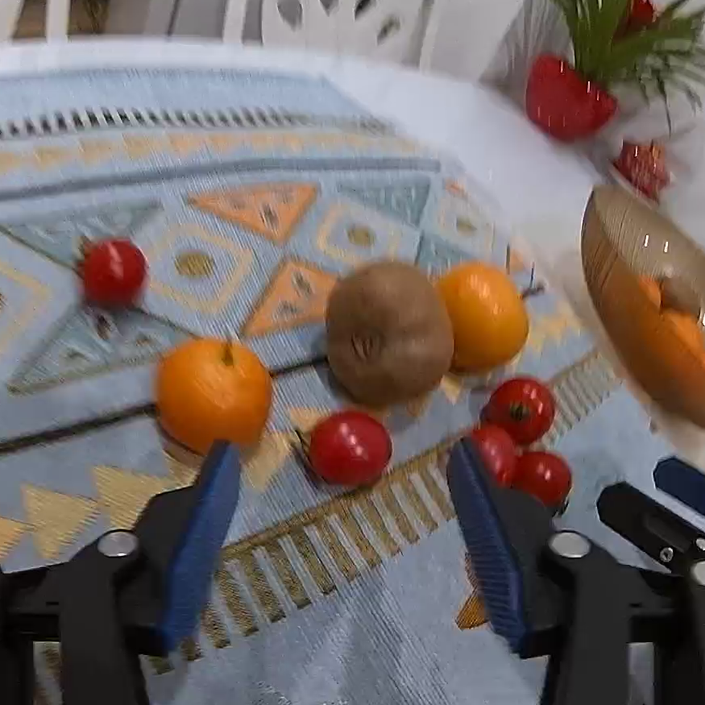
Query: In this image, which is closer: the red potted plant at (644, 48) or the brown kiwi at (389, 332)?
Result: The brown kiwi is nearer the lens.
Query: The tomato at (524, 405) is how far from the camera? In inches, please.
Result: It's about 8.4 in away.
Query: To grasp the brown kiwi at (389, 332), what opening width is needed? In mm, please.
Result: Probably around 51 mm.
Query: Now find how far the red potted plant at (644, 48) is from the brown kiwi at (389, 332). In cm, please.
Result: Best guess: 69.7 cm.
